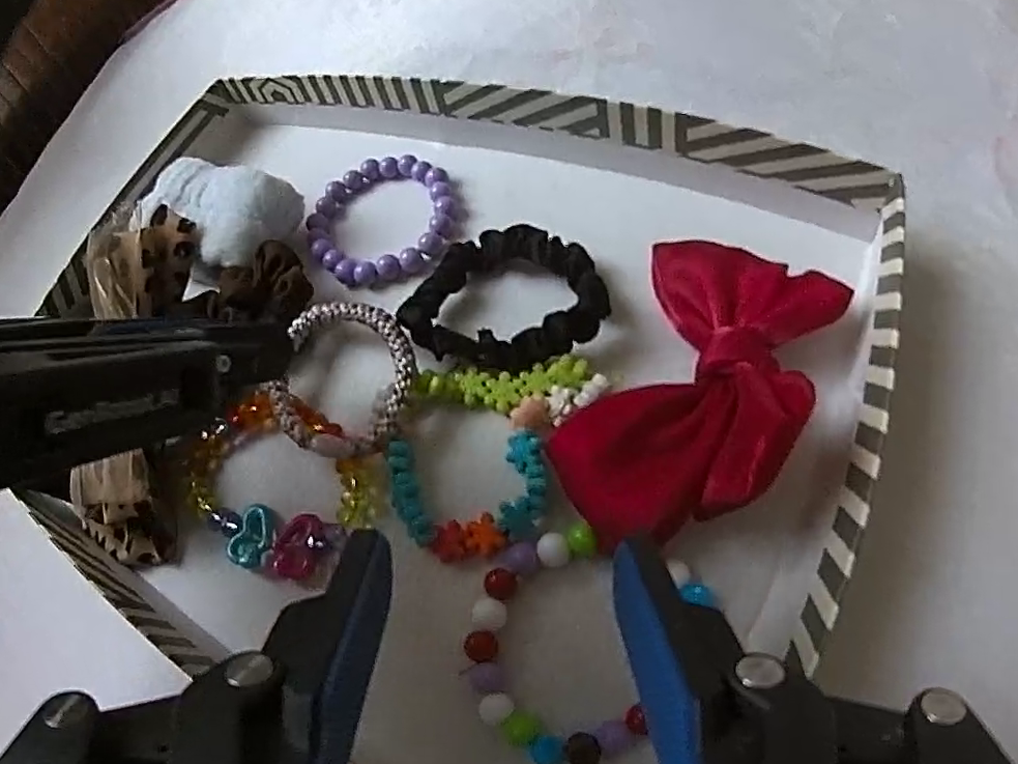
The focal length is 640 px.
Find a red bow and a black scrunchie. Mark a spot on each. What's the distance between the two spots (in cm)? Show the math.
Red bow: at (659, 456), depth ≈ 16.2 cm
Black scrunchie: at (573, 326), depth ≈ 19.3 cm
Offset across the image ≈ 4.1 cm
Depth offset = 19.3 − 16.2 = 3.1 cm
Distance = √(offset across the image² + depth offset²) = √(4.1² + 3.1²) = 5.1 cm
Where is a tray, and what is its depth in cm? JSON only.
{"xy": [607, 175], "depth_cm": 23.7}
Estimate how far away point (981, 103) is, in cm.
19.4
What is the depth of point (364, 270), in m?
0.235
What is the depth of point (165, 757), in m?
0.062
